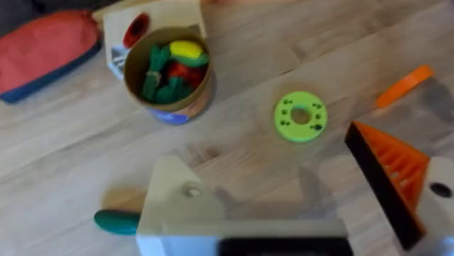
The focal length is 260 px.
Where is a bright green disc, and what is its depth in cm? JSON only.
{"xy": [300, 116], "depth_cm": 48.1}
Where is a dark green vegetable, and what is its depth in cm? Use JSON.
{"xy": [116, 222], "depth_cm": 41.1}
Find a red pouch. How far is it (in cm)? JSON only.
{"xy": [46, 49], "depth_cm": 47.8}
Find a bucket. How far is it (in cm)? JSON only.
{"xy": [168, 75], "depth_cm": 45.6}
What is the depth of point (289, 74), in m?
0.525
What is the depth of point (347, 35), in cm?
55.6
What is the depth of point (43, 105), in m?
0.532
